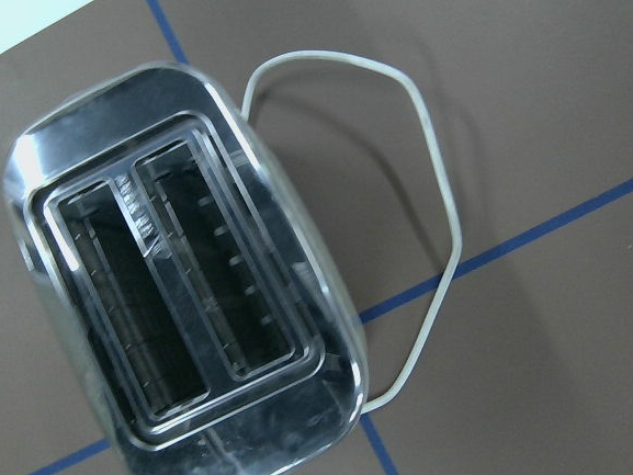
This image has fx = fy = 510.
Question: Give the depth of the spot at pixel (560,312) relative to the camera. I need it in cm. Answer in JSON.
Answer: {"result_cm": 43.7}

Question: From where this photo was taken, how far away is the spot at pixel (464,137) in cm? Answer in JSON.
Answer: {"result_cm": 45.9}

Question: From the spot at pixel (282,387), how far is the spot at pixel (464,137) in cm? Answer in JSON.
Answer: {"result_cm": 29.1}

